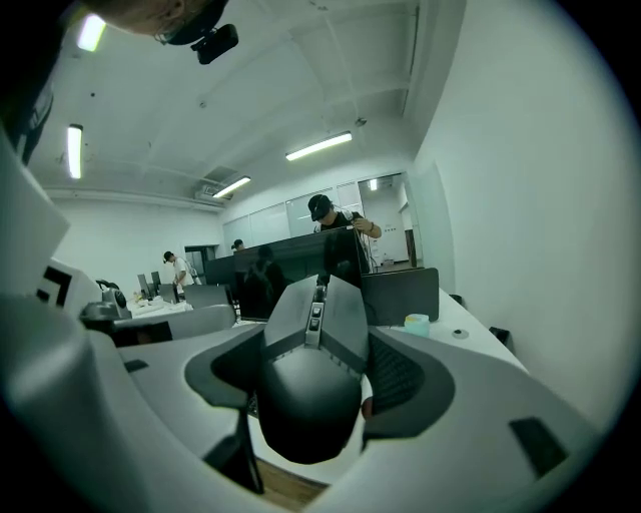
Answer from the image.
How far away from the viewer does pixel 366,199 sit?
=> 3.14 m.
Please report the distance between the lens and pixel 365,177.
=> 2.66 m.
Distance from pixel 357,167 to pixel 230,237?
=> 3.74 m.
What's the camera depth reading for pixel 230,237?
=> 3.97 m.
